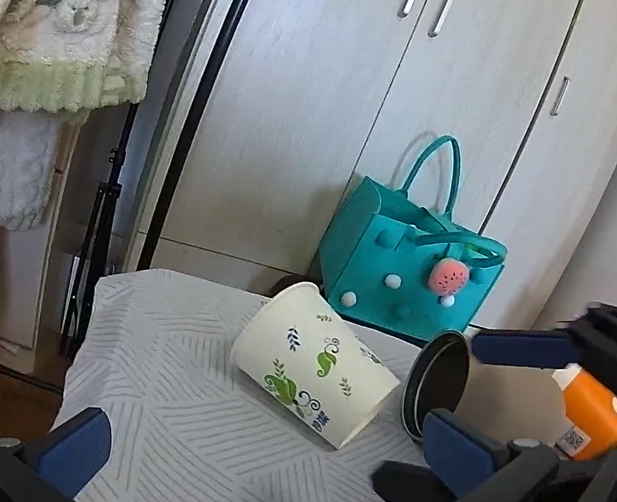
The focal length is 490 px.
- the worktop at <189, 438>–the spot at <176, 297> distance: 128 millimeters
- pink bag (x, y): not visible
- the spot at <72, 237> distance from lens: 1022 millimeters
